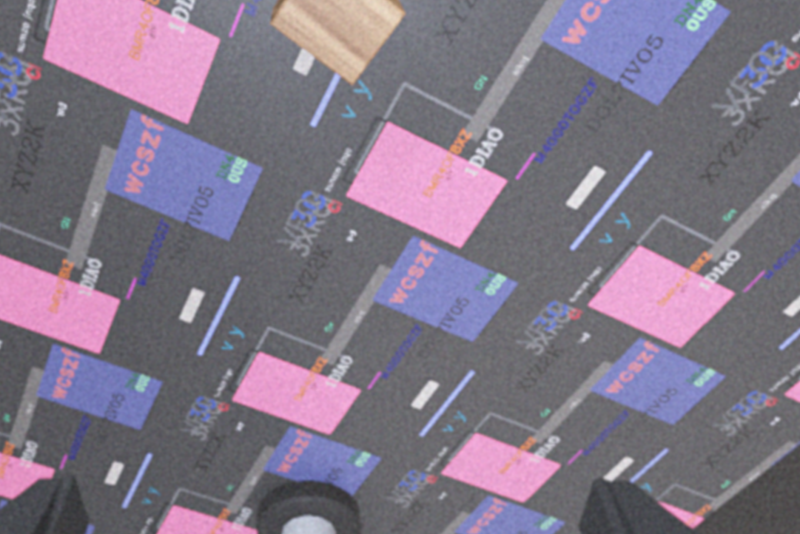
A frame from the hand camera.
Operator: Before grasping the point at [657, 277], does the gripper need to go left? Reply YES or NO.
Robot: NO
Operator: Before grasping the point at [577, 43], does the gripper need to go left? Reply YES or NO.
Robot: NO
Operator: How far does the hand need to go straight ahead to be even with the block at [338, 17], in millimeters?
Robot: 287 mm
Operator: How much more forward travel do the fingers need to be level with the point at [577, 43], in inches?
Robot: 12.9 in
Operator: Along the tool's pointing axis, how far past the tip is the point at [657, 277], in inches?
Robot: 12.9 in
